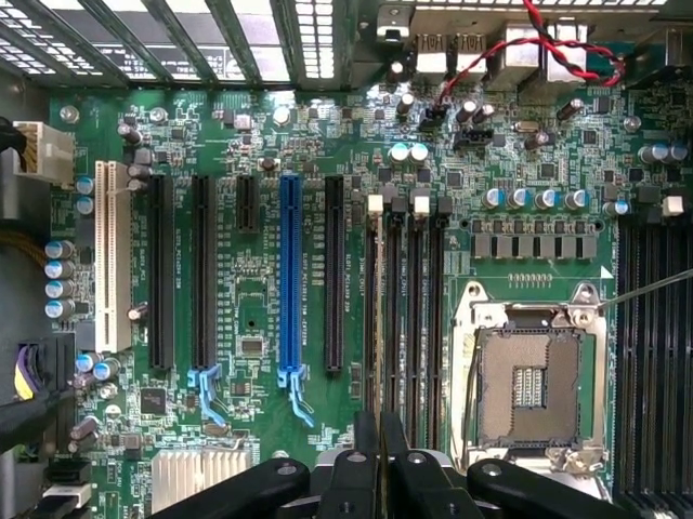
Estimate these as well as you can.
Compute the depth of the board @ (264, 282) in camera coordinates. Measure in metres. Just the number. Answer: 0.205
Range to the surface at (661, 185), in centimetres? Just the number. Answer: 20.9
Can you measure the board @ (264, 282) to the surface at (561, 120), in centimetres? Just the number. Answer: 16.5
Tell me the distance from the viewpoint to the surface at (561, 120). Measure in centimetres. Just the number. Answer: 20.7
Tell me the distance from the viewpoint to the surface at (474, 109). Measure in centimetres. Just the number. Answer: 19.4
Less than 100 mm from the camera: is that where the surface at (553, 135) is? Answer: No
